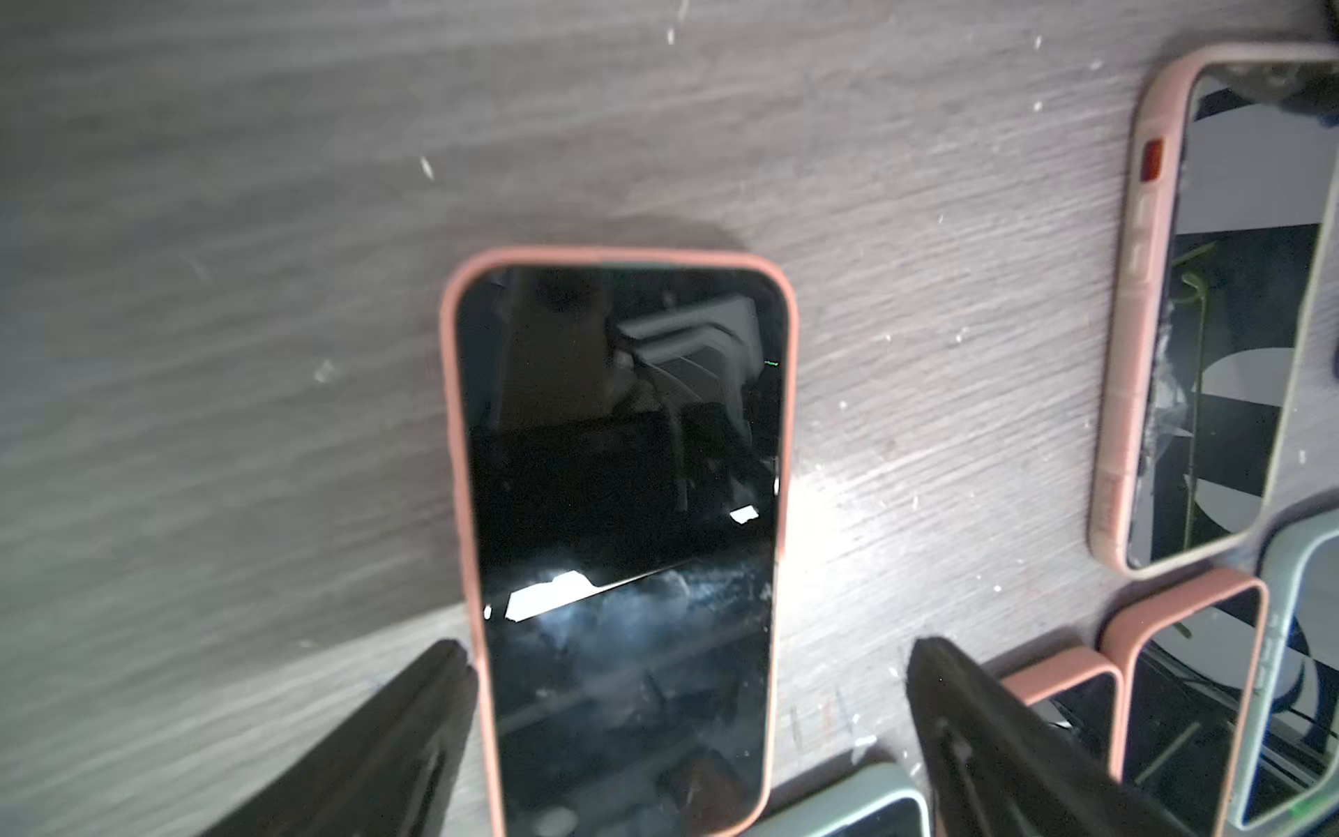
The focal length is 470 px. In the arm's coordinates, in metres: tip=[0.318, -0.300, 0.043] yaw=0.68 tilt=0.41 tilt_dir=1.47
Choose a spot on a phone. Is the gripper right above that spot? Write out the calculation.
Phone: pixel (623, 508)
Where the gripper would land: (658, 613)
Gap right in the picture ≈ -0.008 m
Gap up in the picture ≈ 0.026 m
Picture right, in the arm's axes = (cos(yaw), sin(yaw)) = (cos(0.68), sin(0.68)) = (0.778, 0.629)
Picture up, in the arm's axes = (-sin(yaw), cos(yaw)) = (-0.629, 0.778)
Move = gap right × picture right + gap up × picture up = -0.008 × (0.778, 0.629) + 0.026 × (-0.629, 0.778) = (-0.023, 0.015) m
Goal = tip + move = (0.318, -0.300) + (-0.023, 0.015) = (0.295, -0.285) m
Length of the move = √((-0.023)² + 0.015²) = 0.027 m
Lined up (within 0.02 m)? 0.027 ≥ 0.02, so no
